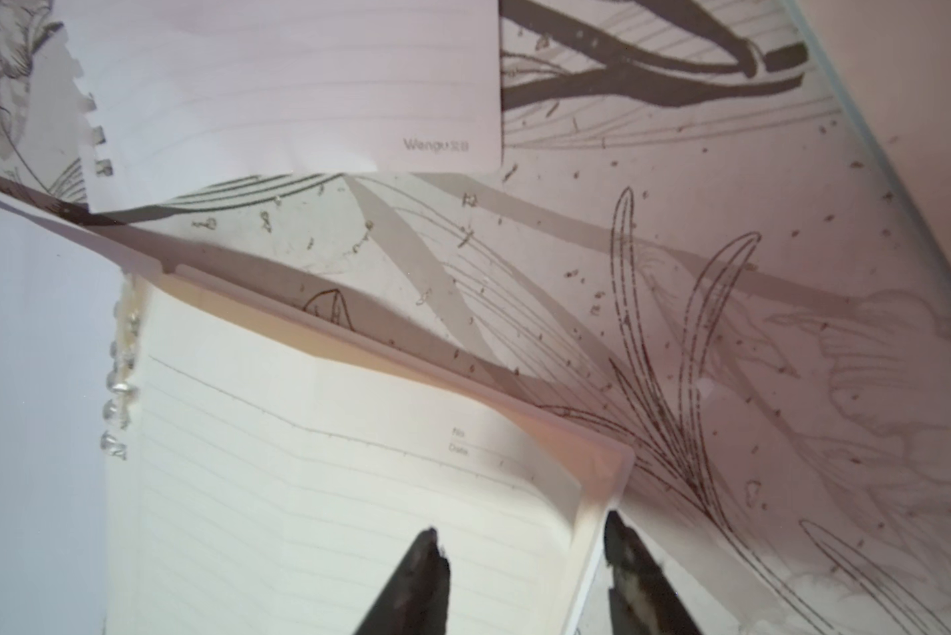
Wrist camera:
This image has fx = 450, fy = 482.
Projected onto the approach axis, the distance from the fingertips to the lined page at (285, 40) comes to 3 inches.
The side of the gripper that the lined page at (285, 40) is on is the left.
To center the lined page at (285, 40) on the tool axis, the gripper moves 3 inches left and 4 inches up.
